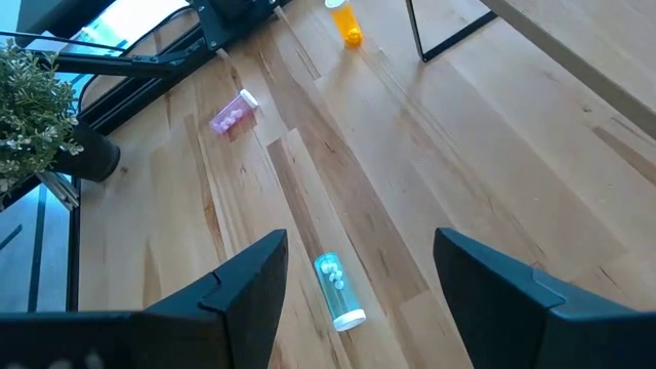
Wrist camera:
Operator: If the image were rotated 90 degrees counterclockwise, would the pink bottle @ <242, 106> be below or above the white cap @ <346, 321>?
Robot: Below.
Operator: If someone looked at this image through the back of the sheet, on which side of the white cap @ <346, 321> would they see the pink bottle @ <242, 106>, left or right?
Robot: Right.
Operator: In image coordinates where y increases downward, which object has the smaller y value: the white cap @ <346, 321> or the pink bottle @ <242, 106>?
Robot: The pink bottle.
Operator: If the items were listed from top to bottom as they appear in the image, would the white cap @ <346, 321> come after the pink bottle @ <242, 106>?
Robot: Yes.
